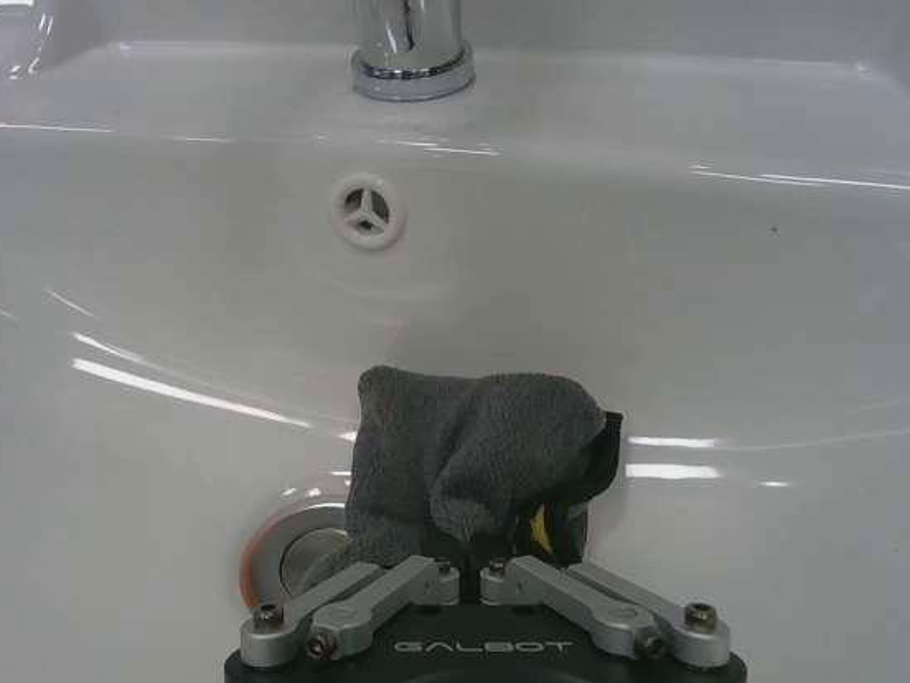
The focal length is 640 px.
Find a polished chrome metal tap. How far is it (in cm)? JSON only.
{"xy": [412, 56], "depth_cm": 23.9}
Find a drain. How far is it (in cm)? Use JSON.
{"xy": [365, 205], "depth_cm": 23.2}
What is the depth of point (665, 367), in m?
0.228
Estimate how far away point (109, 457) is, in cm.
27.7
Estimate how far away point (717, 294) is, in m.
0.208
